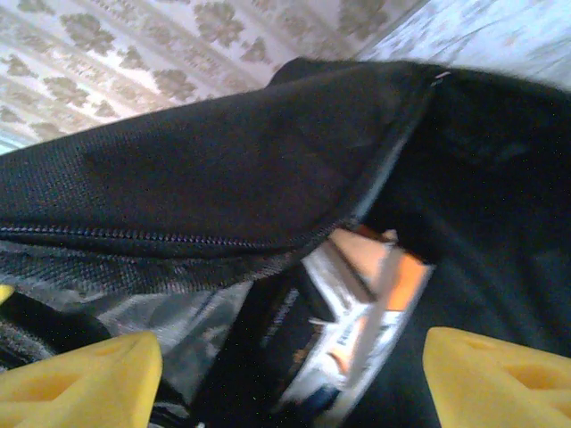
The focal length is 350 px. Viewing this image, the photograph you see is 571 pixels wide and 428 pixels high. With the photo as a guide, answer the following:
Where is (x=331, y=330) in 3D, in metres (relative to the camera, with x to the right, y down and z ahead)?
(0.029, 0.079, 0.237)

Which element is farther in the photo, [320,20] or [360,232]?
[320,20]

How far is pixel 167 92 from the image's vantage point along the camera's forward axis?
589 mm

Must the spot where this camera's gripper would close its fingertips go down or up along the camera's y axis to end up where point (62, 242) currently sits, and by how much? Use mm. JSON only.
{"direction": "up", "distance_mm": 27}

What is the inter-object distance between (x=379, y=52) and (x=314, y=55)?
11.4cm

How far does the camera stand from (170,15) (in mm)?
473

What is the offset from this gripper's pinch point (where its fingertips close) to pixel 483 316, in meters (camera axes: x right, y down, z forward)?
(0.118, 0.028, 0.118)

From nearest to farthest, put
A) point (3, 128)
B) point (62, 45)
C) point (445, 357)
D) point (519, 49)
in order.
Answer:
point (445, 357) < point (519, 49) < point (62, 45) < point (3, 128)

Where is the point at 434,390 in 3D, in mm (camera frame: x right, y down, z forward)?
(38, 46, 89)

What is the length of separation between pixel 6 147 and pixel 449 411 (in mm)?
878

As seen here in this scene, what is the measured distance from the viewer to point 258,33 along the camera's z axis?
0.489 metres

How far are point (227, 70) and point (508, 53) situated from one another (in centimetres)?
38.9

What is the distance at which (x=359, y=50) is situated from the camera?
0.492m

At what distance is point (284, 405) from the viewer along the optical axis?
0.283 m

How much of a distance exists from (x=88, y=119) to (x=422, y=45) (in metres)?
0.592

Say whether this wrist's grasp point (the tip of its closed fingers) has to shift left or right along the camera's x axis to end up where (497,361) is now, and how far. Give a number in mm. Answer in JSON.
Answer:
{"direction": "right", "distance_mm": 42}

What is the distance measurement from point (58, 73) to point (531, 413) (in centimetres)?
70.9

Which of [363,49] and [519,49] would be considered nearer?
[519,49]

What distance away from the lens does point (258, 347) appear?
1.024 ft

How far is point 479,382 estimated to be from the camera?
0.068 metres

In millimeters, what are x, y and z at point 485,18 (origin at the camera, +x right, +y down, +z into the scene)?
(187, -185, 326)

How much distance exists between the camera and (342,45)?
495 millimetres

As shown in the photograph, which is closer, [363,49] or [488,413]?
[488,413]

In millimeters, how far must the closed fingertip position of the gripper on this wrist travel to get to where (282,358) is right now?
204

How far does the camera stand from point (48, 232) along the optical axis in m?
0.104

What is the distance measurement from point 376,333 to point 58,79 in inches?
25.02

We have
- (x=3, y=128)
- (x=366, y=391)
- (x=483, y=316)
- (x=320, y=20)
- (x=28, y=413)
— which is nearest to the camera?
(x=28, y=413)
